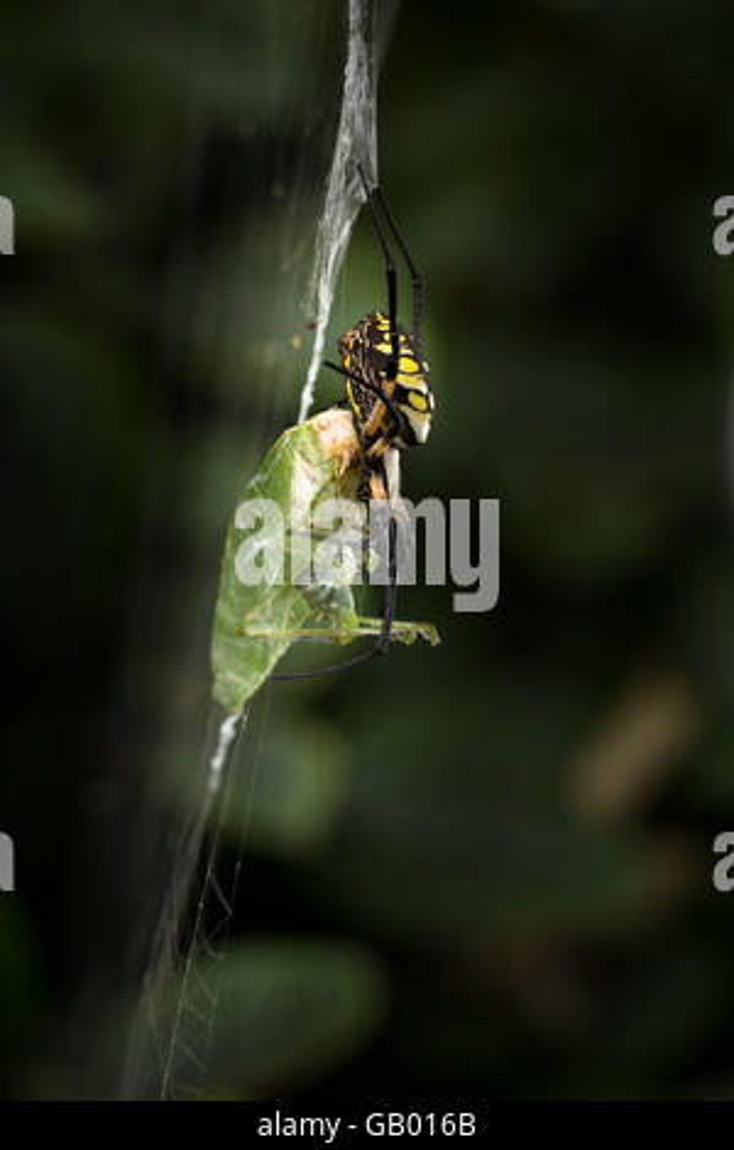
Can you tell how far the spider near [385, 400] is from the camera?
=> 23.1 centimetres.
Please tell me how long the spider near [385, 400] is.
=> 5.4 centimetres.
